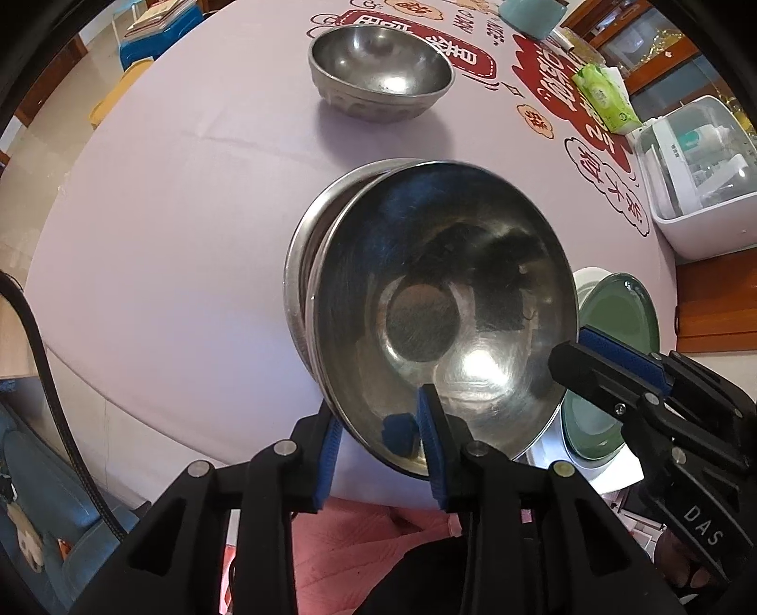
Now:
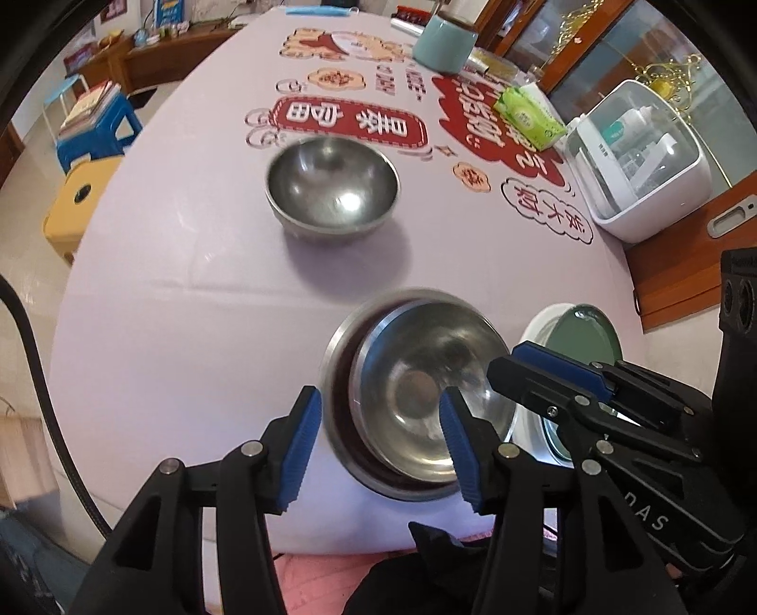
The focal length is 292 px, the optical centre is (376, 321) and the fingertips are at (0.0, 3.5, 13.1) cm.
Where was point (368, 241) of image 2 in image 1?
[409, 131]
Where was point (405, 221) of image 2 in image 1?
[454, 129]
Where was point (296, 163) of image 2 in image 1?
[348, 42]
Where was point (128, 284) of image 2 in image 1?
[147, 133]
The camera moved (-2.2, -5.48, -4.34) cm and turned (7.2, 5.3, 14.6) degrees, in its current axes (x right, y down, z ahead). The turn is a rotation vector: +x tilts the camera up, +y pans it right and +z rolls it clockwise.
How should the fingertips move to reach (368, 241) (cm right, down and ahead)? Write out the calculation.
In image 1: (409, 131)
Lens distortion: too large to triangulate
Depth by eye ~ 26.7 cm
Right of the camera ~ -0.8 cm
Down from the camera ~ -7.5 cm
From the fingertips = (right, down, depth) - fingertips = (-0.8, -7.5, 26.7) - (0.0, 3.5, 13.1) = (-0.8, -11.0, 13.6) cm
Between the fingers? no
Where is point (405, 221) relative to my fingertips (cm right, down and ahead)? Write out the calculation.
In image 1: (454, 129)
Lens distortion: too large to triangulate
Depth by eye ~ 28.5 cm
Right of the camera ~ 3.0 cm
Down from the camera ~ -10.2 cm
From the fingertips = (right, down, depth) - fingertips = (3.0, -10.2, 28.5) - (0.0, 3.5, 13.1) = (3.0, -13.7, 15.4) cm
Between the fingers? no
